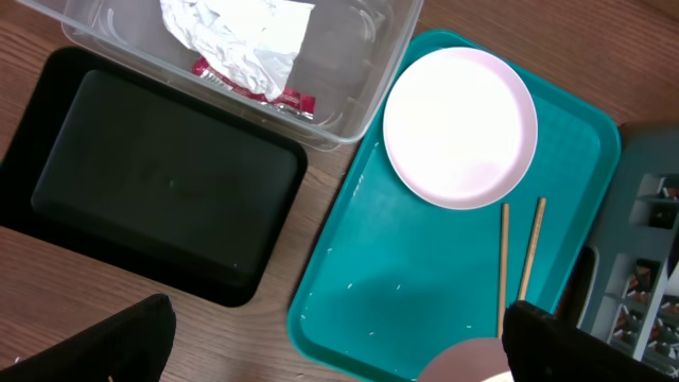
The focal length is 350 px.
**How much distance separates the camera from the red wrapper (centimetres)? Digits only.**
35.1

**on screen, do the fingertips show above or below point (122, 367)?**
Above

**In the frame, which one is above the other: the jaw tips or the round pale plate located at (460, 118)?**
The round pale plate located at (460, 118)

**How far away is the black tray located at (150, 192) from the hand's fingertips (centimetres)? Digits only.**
35.1

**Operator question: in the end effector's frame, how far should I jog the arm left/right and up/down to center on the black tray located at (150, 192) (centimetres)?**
left: 20.9, then down: 9.4

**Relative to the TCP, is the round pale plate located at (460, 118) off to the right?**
Yep

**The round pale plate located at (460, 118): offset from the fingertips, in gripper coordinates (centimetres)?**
right: 14.4, then down: 3.0, then forward: 34.0

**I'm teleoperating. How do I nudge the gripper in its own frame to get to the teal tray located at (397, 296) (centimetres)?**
right: 6.8, then down: 22.2, then forward: 24.6

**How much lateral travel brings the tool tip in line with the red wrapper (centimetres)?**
left: 4.8

